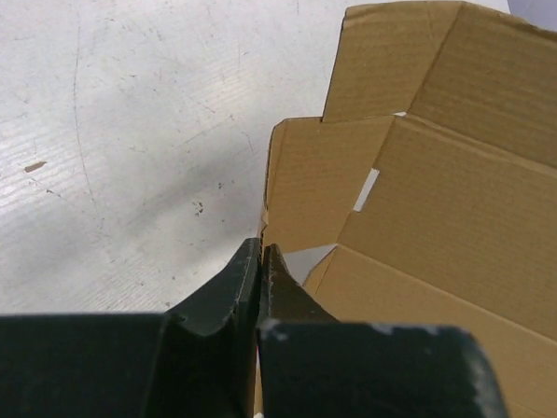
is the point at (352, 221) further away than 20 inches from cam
no

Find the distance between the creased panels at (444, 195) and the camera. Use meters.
approx. 0.172 meters

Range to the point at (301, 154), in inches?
approx. 6.0 inches

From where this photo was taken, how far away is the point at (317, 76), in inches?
approx. 14.1 inches

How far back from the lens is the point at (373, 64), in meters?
approx. 0.135 meters

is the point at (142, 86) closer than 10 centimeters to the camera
no

